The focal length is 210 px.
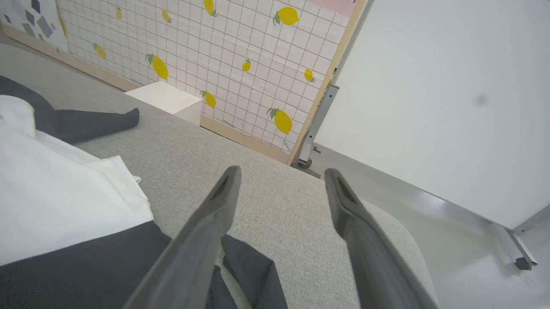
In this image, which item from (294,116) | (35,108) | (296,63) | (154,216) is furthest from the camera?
(294,116)

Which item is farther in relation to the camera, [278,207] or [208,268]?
[278,207]

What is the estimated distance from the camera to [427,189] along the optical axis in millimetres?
1062

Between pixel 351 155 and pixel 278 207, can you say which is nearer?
pixel 278 207

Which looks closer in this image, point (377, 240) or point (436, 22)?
point (377, 240)

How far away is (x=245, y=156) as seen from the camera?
0.398m

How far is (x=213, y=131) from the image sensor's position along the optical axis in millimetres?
1036

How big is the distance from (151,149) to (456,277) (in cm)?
115.9

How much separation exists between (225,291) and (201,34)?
87.9 cm

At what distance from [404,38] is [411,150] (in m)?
0.493

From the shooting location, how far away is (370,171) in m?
1.120

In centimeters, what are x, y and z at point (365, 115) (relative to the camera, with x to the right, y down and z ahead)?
(41.9, -17.1, 97.2)

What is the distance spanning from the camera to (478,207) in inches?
40.29

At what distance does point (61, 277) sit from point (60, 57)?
1.508m

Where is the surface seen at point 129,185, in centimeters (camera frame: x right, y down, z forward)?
(-16.6, 3.8, 24.4)

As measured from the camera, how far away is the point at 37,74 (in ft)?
1.291

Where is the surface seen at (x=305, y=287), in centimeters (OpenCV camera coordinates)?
(3.6, 15.3, 23.7)

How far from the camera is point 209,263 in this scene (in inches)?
2.84

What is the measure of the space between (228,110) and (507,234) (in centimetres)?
160.4

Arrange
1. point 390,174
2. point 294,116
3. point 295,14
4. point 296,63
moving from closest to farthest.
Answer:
point 295,14, point 296,63, point 294,116, point 390,174

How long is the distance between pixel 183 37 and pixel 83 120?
67.7cm

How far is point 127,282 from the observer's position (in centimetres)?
18.8

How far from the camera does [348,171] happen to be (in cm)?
114.7
